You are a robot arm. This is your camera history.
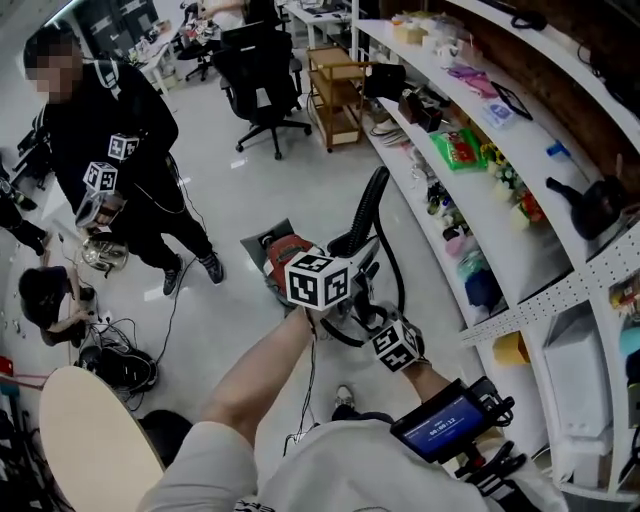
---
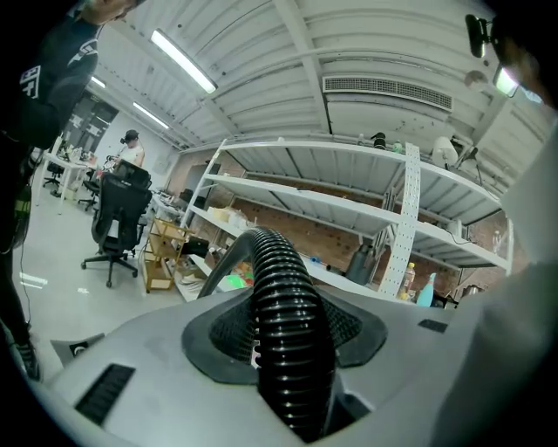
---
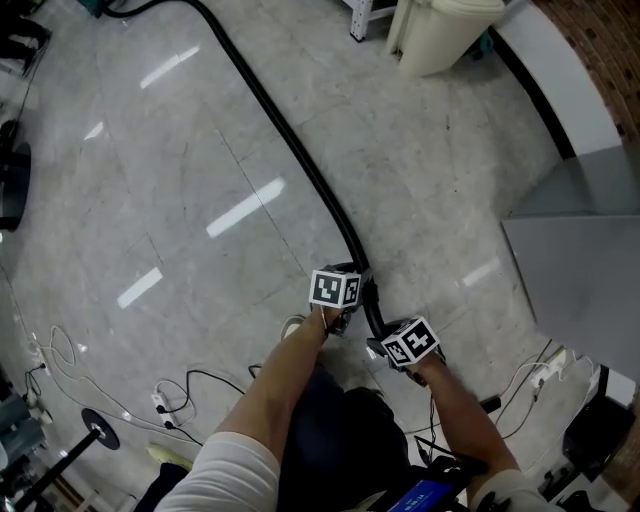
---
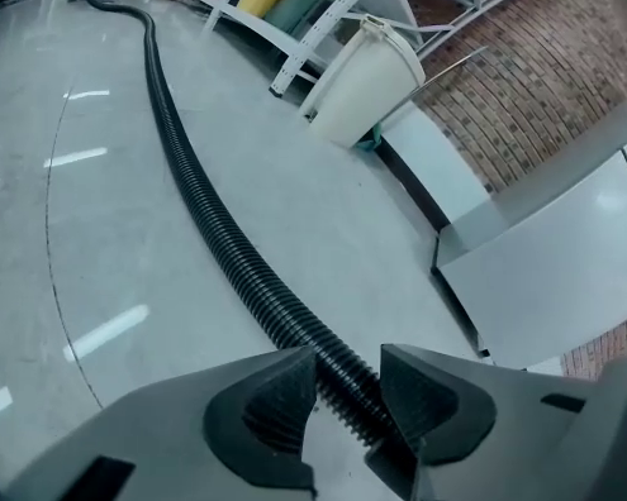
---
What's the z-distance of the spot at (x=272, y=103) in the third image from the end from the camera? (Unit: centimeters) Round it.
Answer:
160
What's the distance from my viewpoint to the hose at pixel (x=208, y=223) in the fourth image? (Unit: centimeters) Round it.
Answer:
19
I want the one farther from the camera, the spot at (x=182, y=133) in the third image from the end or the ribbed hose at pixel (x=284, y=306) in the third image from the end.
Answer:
spot at (x=182, y=133) in the third image from the end
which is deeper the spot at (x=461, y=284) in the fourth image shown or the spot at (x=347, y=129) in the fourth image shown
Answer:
spot at (x=347, y=129) in the fourth image shown
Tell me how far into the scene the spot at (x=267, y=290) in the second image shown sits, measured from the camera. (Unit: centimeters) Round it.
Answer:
10
